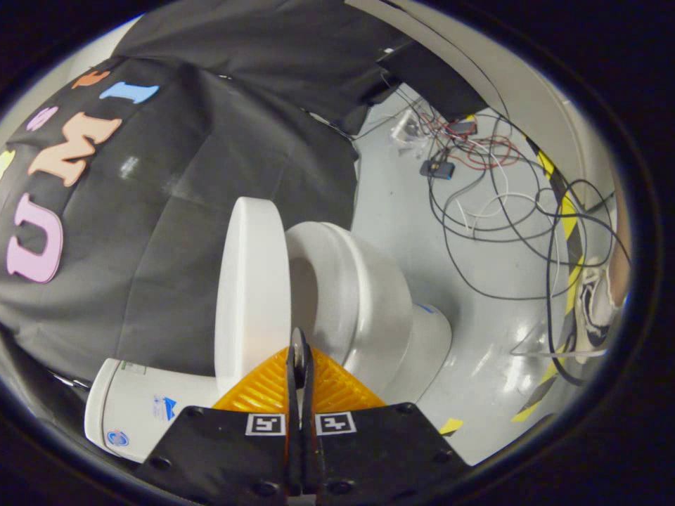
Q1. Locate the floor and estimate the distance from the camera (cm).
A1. (407,211), 68.8 cm

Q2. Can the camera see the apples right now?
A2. No.

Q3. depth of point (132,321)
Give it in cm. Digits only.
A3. 44.0

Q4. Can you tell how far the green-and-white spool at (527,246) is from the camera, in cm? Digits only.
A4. Not in frame.

